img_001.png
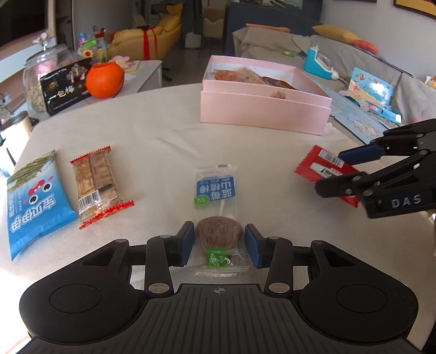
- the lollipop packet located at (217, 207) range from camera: 177 mm
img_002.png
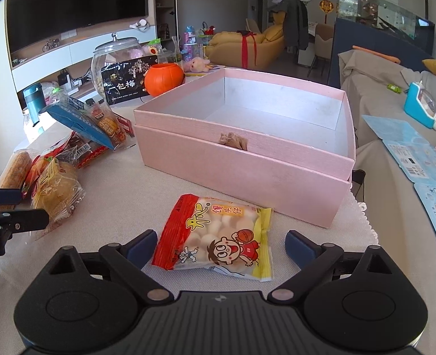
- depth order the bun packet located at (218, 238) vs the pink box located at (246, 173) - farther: the pink box
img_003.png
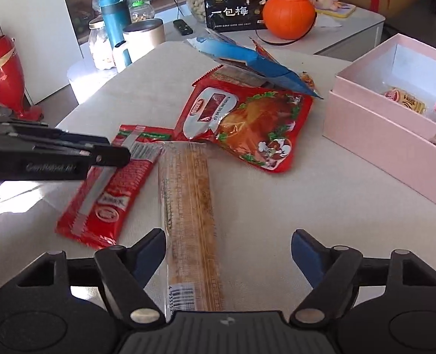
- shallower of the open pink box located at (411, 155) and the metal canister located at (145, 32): the open pink box
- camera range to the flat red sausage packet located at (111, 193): 210 mm
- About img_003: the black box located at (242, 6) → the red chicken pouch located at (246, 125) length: 676 mm
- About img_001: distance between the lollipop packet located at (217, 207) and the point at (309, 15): 2354 mm
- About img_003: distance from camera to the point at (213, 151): 251 mm
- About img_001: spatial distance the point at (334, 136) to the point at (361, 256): 214 mm
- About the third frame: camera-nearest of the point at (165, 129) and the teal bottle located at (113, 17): the point at (165, 129)
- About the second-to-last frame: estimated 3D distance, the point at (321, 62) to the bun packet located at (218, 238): 3855 mm
